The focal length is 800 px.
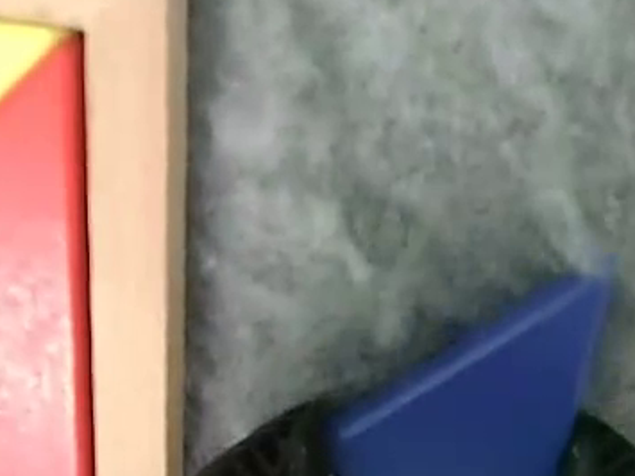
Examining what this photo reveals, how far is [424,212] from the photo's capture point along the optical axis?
10.8cm

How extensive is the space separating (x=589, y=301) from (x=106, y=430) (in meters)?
0.067

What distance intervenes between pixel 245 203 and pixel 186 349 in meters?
0.023

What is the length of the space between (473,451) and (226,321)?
39mm

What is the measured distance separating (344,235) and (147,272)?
26mm

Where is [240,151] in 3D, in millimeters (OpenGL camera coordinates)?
(-10, 11, -110)

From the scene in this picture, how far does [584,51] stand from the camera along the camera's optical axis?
10.2cm

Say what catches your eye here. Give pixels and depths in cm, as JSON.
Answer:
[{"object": "dark blue triangle", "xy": [471, 451], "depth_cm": 10.6}]

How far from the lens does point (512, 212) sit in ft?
0.349

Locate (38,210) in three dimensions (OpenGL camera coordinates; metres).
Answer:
(-0.034, 0.003, -0.105)

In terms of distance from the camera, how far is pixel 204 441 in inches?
4.70

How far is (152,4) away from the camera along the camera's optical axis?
0.099 m

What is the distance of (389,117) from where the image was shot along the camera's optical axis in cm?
10.6

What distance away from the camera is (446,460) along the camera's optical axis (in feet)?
0.351

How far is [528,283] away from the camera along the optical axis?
4.25 inches
